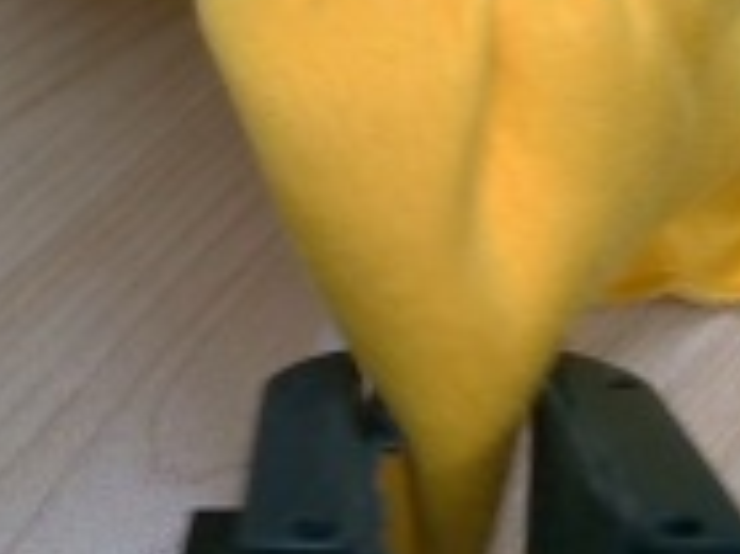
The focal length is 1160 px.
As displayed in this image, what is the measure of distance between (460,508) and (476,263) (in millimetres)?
22

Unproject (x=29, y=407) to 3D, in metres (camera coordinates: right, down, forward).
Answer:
(-0.045, 0.017, 0.150)

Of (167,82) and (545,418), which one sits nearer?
(545,418)

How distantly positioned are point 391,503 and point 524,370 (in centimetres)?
1.8

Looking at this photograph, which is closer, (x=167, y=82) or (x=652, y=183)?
(x=652, y=183)

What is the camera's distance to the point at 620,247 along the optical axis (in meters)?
0.094

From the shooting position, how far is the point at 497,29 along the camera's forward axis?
0.282ft

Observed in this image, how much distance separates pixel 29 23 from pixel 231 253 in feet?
0.172

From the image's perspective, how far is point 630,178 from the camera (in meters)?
0.091

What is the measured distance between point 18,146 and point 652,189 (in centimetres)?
10.8

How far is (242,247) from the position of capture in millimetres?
167

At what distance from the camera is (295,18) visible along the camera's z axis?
8.4cm

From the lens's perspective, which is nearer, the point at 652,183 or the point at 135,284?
the point at 652,183

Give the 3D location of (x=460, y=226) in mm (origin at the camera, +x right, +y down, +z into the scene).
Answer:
(7, -4, 87)

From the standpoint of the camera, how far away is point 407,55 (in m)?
0.084

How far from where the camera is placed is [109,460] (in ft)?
0.485

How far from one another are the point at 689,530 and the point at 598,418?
0.048 feet

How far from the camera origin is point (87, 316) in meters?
0.158

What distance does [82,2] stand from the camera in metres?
0.187

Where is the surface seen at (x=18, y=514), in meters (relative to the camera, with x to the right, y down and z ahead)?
(-0.045, 0.030, 0.143)
